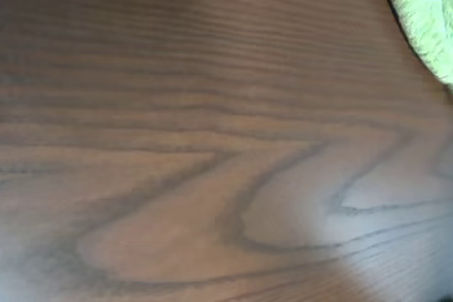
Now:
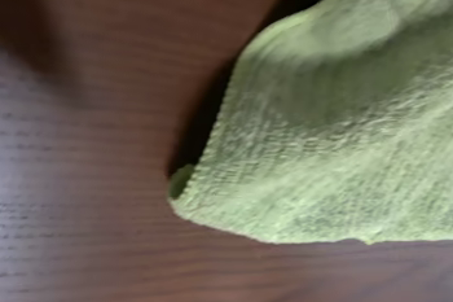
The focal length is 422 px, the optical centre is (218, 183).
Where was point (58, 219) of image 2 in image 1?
[64, 15]
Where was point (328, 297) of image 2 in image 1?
[337, 166]
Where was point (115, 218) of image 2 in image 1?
[113, 23]
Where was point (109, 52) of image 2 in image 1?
out of view
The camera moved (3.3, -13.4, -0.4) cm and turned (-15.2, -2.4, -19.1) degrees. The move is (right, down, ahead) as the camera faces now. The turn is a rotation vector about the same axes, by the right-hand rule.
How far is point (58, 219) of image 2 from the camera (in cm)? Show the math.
Same point in image 1: (64, 15)
Lens distortion: small
Corrected for the turn = (64, 15) rotated by (15.2, 2.4, 19.1) degrees = (152, -177)
Parallax in y = -177 - 219 = -396 px
Pixels from centre = -177 - 183 = -360 px
Depth = (focal length × move down - pixels from centre × move ahead) / parallax = (422 × (-13.4) - (-360) × (-0.4)) / (-396) = (-5654.8 - 144) / (-396) = -5798.8 / (-396) = 14.6 cm
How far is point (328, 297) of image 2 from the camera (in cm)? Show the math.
Same point in image 1: (337, 166)
Lens distortion: small
Corrected for the turn = (337, 166) rotated by (15.2, 2.4, 19.1) degrees = (379, 97)
Parallax in y = 97 - 297 = -200 px
Pixels from centre = 97 - 183 = -86 px
Depth = (focal length × move down - pixels from centre × move ahead) / parallax = (422 × (-13.4) - (-86) × (-0.4)) / (-200) = (-5654.8 - 34.4) / (-200) = -5689.2 / (-200) = 28.4 cm
